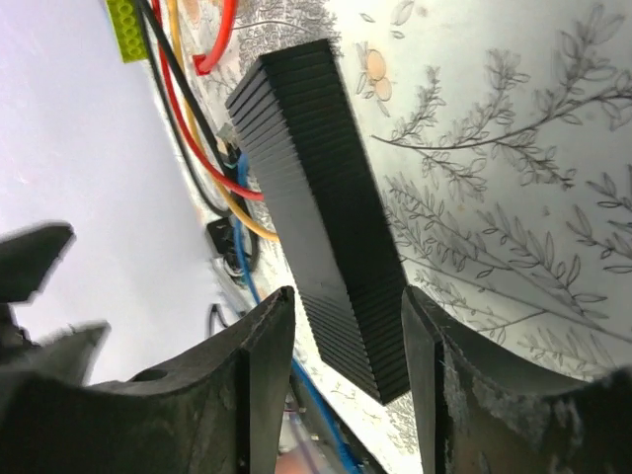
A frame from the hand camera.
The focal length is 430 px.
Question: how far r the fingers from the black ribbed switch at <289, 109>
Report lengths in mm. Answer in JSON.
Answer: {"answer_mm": 68}

